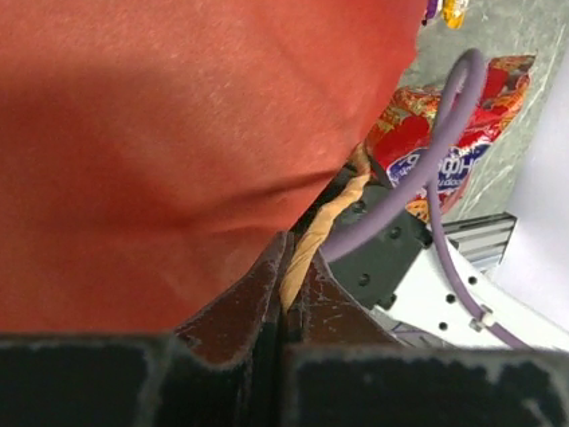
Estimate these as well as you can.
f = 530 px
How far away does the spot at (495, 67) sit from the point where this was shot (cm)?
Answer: about 52.3 centimetres
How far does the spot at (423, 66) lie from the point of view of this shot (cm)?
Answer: about 55.8 centimetres
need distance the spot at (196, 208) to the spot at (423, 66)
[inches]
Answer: about 18.4 inches
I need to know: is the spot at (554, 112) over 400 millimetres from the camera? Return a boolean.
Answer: true
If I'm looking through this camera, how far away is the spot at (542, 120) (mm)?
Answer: about 840 millimetres
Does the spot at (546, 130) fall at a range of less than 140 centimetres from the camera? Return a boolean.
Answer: true
